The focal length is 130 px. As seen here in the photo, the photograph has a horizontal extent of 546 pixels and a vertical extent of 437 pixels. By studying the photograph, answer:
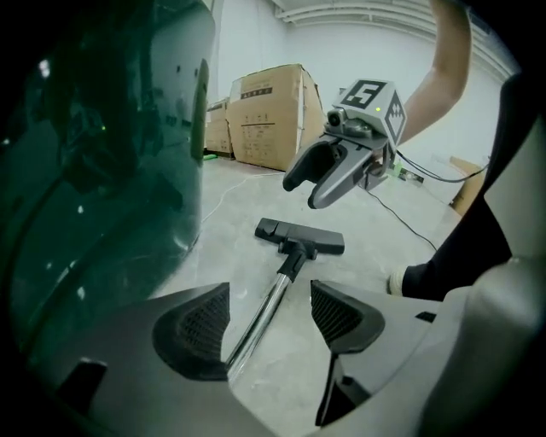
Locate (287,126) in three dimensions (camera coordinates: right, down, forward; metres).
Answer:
(0.085, -0.544, 0.655)

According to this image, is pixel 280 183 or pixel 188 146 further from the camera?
pixel 280 183

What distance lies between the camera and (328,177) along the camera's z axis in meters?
0.138

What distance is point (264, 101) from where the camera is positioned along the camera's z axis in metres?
0.616

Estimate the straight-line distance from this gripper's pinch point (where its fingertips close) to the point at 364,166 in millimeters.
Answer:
157

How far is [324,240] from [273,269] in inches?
6.26

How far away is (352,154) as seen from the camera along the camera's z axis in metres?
0.128

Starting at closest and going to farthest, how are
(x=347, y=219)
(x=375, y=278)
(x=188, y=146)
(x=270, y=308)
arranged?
(x=270, y=308) < (x=188, y=146) < (x=375, y=278) < (x=347, y=219)

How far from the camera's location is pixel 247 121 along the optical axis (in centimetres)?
75.4

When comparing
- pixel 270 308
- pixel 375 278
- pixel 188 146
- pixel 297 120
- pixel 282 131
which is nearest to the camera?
pixel 270 308

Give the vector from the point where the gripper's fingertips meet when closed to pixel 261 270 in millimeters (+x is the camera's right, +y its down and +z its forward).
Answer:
(-35, 70, 191)

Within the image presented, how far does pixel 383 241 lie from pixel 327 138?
0.429m

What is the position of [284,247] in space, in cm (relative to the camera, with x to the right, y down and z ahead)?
(3.1, 7.3, 32.6)

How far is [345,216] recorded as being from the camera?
482 millimetres

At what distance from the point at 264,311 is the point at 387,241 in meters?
0.473

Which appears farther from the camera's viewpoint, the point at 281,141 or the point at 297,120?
the point at 281,141

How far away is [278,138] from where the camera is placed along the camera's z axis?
2.388 feet

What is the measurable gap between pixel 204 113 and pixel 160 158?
17.1 cm

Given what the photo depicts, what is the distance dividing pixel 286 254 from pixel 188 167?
0.322 m

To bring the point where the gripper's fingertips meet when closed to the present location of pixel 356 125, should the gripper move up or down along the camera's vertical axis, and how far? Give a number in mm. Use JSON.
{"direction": "up", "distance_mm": 170}

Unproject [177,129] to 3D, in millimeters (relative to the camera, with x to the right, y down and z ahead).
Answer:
(-172, -163, 172)

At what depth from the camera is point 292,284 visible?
27.3cm

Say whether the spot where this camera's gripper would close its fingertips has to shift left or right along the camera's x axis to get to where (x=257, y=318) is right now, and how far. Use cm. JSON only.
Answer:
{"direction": "left", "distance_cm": 3.4}

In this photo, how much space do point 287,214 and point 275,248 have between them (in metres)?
0.167

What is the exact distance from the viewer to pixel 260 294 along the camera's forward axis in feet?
0.837

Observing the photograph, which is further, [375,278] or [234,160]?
[234,160]

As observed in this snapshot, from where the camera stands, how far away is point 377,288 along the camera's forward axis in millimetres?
251
